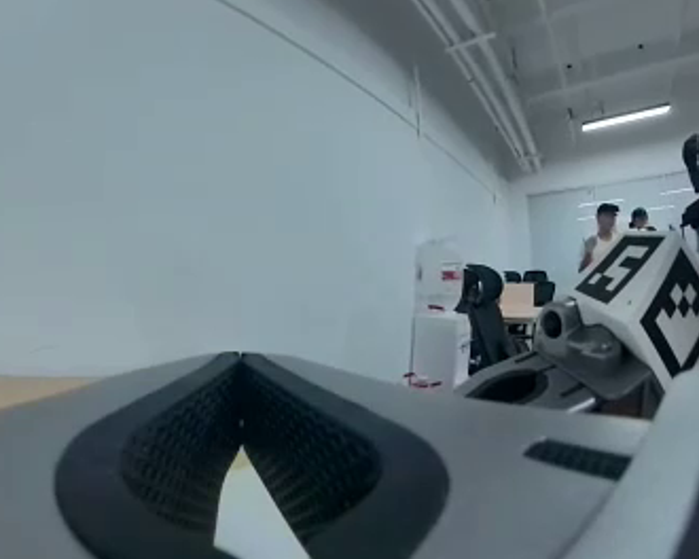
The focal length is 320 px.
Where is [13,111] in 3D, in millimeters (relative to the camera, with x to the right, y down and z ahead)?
(-819, -387, 428)

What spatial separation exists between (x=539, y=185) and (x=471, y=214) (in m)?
2.777

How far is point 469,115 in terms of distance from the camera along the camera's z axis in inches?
146.46

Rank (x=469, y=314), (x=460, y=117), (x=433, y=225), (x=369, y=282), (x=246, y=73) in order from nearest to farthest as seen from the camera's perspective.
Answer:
(x=246, y=73)
(x=469, y=314)
(x=369, y=282)
(x=433, y=225)
(x=460, y=117)

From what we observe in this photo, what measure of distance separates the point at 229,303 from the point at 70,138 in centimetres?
73.7

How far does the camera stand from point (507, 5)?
109.10 inches

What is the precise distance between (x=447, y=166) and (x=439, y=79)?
97.0 centimetres

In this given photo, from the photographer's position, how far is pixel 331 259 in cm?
151.0

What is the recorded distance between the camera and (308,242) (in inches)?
54.00

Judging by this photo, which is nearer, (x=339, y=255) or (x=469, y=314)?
(x=469, y=314)

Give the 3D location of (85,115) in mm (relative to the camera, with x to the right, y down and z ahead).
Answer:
(-702, -428, 589)

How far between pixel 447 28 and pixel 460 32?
0.192 m

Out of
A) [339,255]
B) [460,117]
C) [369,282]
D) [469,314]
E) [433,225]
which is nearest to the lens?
[469,314]

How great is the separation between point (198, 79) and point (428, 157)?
202.0 centimetres

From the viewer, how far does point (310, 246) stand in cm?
138.5

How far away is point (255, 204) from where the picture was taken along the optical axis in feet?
3.689

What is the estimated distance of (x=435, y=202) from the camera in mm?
2580

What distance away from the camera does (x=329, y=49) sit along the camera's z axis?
4.879ft

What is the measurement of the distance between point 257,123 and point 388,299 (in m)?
1.256

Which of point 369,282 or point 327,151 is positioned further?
point 369,282

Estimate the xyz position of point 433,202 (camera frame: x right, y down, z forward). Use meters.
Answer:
(0.668, -0.577, 2.543)

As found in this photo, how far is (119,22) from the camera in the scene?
0.604 m

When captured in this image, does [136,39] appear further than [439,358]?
No
